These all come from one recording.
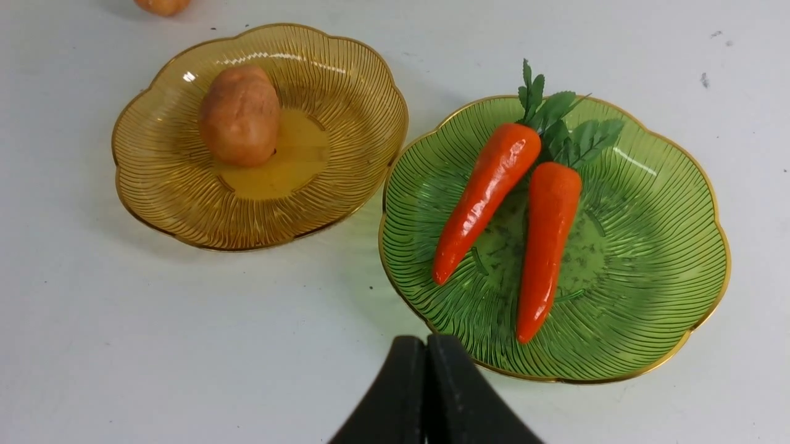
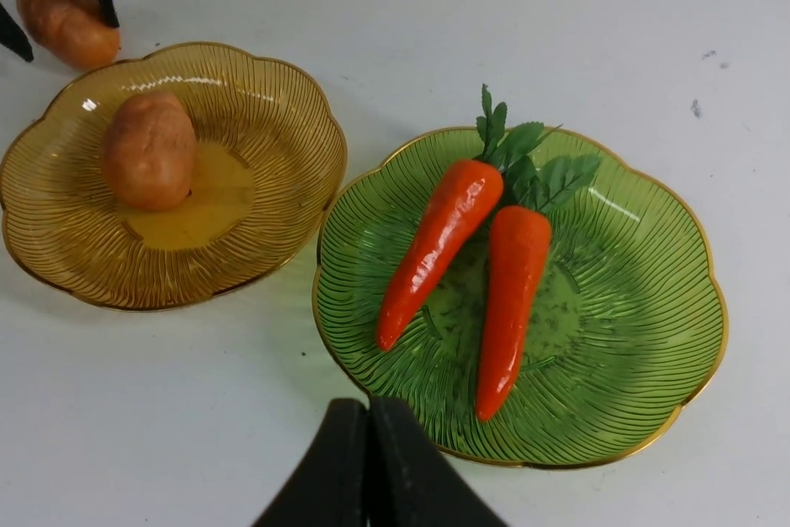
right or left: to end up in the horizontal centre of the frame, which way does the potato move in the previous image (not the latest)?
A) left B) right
B)
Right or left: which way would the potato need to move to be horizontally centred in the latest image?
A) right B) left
A)
